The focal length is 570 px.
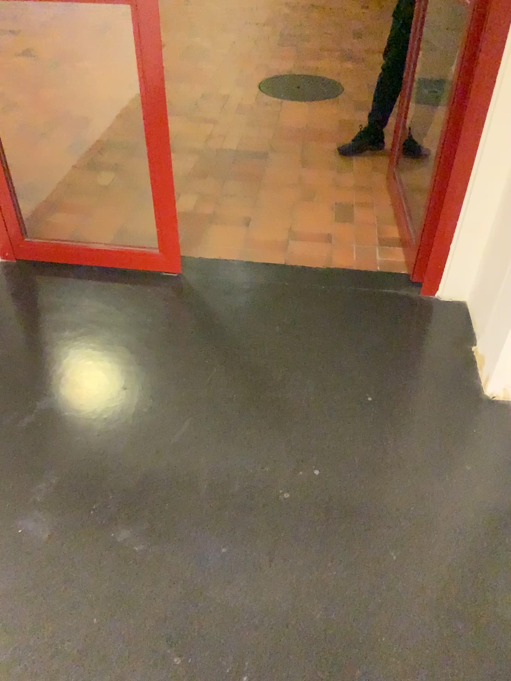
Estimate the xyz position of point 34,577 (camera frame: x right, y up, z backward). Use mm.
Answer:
(-546, -607, -1406)

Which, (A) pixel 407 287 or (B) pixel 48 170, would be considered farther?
(B) pixel 48 170

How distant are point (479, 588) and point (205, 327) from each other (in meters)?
1.26

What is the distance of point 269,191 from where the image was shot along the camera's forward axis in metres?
3.05

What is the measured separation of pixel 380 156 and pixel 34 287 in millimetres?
2184

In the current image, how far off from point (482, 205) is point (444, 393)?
0.69 m

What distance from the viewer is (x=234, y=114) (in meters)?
4.03

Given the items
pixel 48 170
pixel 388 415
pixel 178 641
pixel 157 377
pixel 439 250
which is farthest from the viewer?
pixel 48 170

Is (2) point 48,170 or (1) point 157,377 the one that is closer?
(1) point 157,377

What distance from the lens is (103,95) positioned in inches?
170

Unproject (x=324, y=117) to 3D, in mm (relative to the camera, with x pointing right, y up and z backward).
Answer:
(496, 1525, -3986)

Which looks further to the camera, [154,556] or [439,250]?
[439,250]

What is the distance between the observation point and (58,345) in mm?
2082

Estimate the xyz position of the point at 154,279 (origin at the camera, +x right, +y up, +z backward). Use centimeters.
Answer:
(-43, 23, -242)

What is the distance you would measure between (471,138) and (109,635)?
5.94ft

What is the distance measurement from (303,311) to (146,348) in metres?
0.64

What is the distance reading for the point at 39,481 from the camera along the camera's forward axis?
162cm

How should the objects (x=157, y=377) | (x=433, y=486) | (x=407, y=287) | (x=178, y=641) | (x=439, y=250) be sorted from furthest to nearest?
(x=407, y=287)
(x=439, y=250)
(x=157, y=377)
(x=433, y=486)
(x=178, y=641)

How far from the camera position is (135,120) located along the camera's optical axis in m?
3.96

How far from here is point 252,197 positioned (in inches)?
118

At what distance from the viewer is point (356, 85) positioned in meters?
4.75

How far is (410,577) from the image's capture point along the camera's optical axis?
1413 mm

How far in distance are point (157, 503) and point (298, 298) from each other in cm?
107
